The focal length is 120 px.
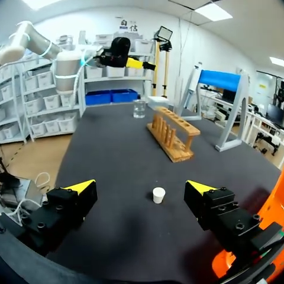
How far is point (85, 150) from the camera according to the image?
350 millimetres

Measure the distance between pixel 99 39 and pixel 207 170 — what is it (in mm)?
2200

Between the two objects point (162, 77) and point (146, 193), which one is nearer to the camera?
point (146, 193)

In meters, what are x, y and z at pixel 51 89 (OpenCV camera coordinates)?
(-1.767, -1.010, 1.811)

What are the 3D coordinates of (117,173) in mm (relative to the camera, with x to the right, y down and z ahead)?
(-56, 73, 278)

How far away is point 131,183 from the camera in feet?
0.832

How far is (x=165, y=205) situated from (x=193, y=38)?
345.6 centimetres

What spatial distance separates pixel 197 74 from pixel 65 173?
594 millimetres

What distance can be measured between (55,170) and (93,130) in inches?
48.42

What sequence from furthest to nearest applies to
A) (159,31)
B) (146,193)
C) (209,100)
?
(209,100) > (159,31) > (146,193)

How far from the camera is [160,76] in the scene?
235.4 cm

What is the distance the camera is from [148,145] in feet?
1.276

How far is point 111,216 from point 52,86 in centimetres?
211.2

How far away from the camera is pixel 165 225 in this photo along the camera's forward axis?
6.65 inches

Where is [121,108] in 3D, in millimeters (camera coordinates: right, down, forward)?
(-133, -221, 785)

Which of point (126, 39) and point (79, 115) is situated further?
point (79, 115)

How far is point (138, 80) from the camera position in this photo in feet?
7.705

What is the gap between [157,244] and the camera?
0.140 meters

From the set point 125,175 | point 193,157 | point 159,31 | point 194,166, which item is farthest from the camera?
point 159,31

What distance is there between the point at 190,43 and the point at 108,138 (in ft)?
10.401

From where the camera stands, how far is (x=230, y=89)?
0.319 meters

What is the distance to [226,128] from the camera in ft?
1.113

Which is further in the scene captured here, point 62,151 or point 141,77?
point 141,77
